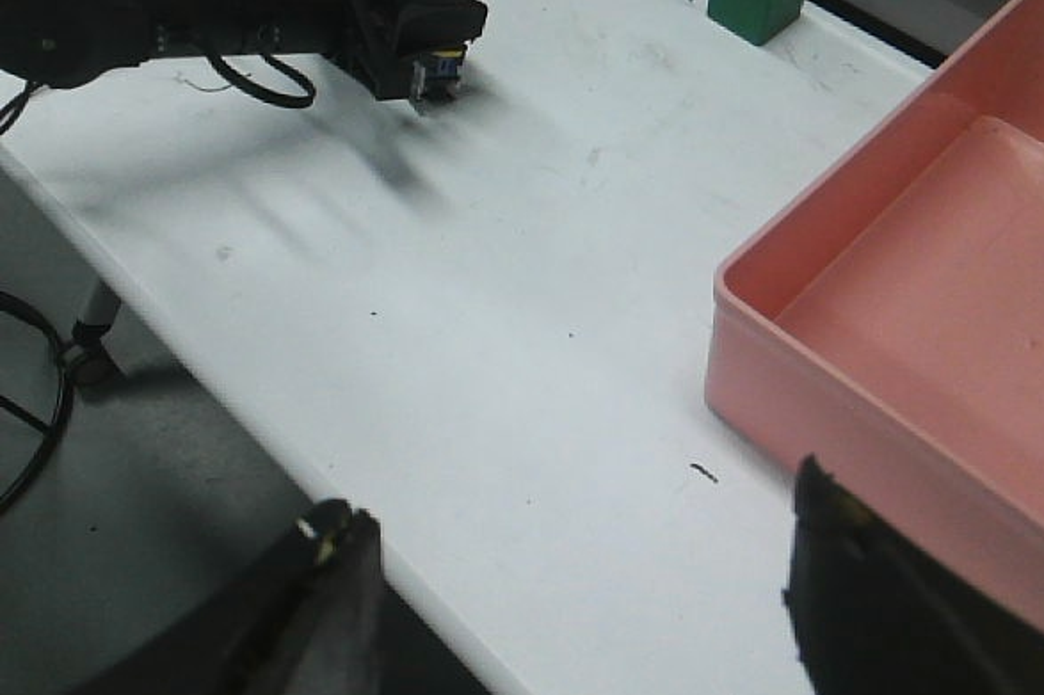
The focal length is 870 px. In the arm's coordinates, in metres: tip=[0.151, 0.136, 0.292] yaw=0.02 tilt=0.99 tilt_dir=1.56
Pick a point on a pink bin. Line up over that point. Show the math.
Pink bin: pixel (927, 327)
Going straight down, the gripper lands: below the picture
Error right in the picture ≈ 0.201 m
Error up in the picture ≈ 0.231 m
Picture right, in the arm's axes = (cos(yaw), sin(yaw)) = (cos(0.02), sin(0.02)) = (1.000, 0.020)
Picture up, in the arm's axes = (-sin(yaw), cos(yaw)) = (-0.020, 1.000)
Move = error right × picture right + error up × picture up = 0.201 × (1.000, 0.020) + 0.231 × (-0.020, 1.000) = (0.196, 0.235) m
New position = tip + move = (0.151, 0.136) + (0.196, 0.235) = (0.347, 0.371) m
Distance to move = √(0.196² + 0.235²) = 0.306 m
Already lined up (within 0.02 m)? 0.306 ≥ 0.02, so no
